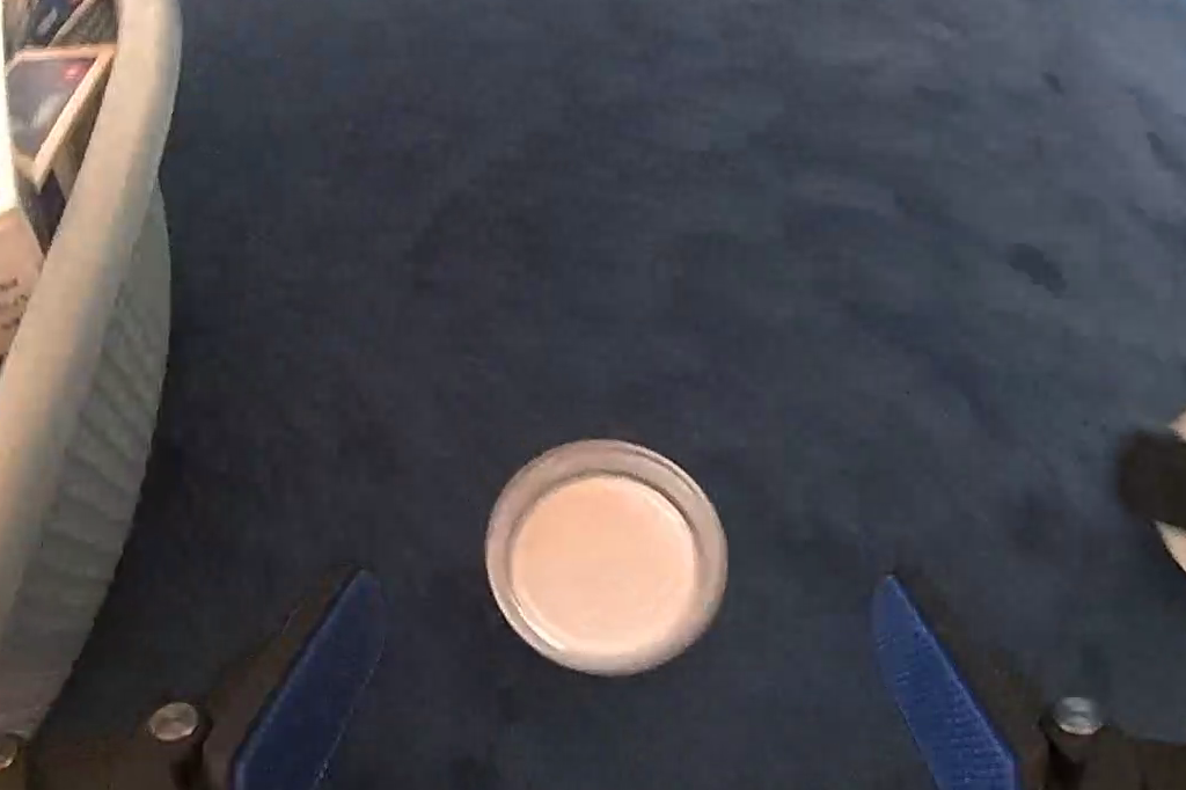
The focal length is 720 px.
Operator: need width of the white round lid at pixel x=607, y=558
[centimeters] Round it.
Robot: 5
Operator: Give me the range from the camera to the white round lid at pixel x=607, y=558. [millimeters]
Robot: 134
